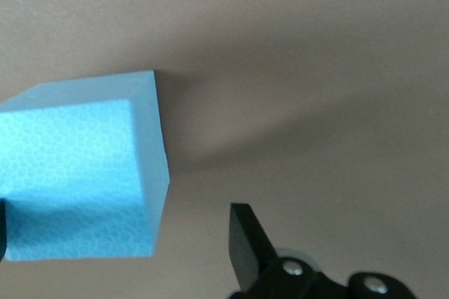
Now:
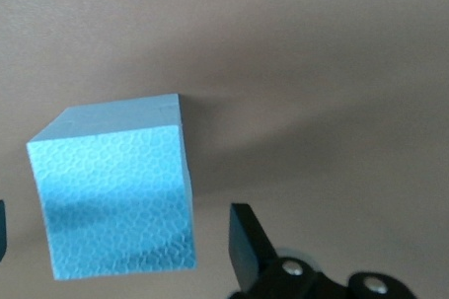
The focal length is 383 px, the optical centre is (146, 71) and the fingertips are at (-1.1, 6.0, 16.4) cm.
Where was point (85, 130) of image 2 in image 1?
[35, 104]
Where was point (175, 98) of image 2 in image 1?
[149, 75]
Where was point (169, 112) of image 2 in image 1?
[131, 88]
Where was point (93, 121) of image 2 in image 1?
[51, 96]
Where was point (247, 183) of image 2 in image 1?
[236, 179]
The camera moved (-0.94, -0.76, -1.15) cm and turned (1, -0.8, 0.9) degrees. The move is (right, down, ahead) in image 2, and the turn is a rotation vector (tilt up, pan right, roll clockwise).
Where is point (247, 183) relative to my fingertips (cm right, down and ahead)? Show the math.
Same point in image 1: (236, 179)
Lens distortion: small
Corrected for the turn = (236, 179) rotated by (-1, 0.8, -0.9) degrees = (244, 185)
Shift in x = 244 − 247 = -3 px, too small to triangulate
Estimated depth ≈ 20.6 cm
Right of the camera = (x − centre x) × depth ÷ focal length = (247 − 146) × 20.6 ÷ 383 = 5.4 cm
Down from the camera = (y − centre y) × depth ÷ focal length = (183 − 71) × 20.6 ÷ 383 = 6.0 cm
From the fingertips = (right, down, depth) − fingertips = (5.4, 6.0, 20.6) − (-1.1, 6.0, 16.4) = (6.5, 0.0, 4.2) cm
Is that point where the fingertips would close? no
